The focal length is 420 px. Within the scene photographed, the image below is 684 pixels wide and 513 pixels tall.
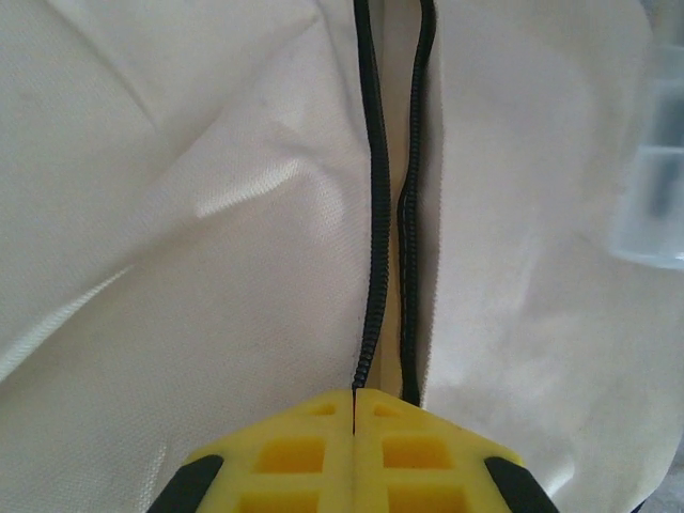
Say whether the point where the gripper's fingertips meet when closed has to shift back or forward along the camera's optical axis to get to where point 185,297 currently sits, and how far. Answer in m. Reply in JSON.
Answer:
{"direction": "forward", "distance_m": 0.031}

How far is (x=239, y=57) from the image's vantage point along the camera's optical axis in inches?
5.58

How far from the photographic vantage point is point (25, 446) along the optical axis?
108 millimetres

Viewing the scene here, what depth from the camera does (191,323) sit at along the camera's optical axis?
12.4 cm

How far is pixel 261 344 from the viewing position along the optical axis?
0.419 ft

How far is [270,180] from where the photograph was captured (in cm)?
13.2

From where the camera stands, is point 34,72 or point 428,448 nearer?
point 428,448

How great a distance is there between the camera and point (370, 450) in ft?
0.218

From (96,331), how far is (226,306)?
1.40 inches

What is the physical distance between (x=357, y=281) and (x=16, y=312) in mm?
96

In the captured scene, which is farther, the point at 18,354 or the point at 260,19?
the point at 260,19

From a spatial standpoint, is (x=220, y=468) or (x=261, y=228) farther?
(x=261, y=228)

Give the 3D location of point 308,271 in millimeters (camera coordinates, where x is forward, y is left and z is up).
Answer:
(135, 12, -5)

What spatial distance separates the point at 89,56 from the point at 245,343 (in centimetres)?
9.8

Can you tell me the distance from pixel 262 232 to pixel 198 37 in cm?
6.9

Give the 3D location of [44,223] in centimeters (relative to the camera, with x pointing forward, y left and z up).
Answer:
(11.6, 8.5, 0.9)

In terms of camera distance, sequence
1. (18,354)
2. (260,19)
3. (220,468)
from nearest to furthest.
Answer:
1. (220,468)
2. (18,354)
3. (260,19)

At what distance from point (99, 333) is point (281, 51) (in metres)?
0.108

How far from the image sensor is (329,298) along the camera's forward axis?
13.5 centimetres

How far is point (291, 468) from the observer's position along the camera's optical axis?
0.240ft

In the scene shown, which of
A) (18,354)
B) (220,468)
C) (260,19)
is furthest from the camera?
(260,19)

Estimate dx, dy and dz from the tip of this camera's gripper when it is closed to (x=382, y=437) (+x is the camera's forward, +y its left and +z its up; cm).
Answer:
(-2.2, -0.5, 0.5)

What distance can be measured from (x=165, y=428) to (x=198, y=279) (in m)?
0.042

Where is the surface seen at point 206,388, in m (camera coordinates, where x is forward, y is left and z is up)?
(0.121, 0.041, -0.038)

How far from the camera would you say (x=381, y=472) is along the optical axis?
6.0cm

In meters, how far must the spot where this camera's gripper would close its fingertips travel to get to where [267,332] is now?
0.046
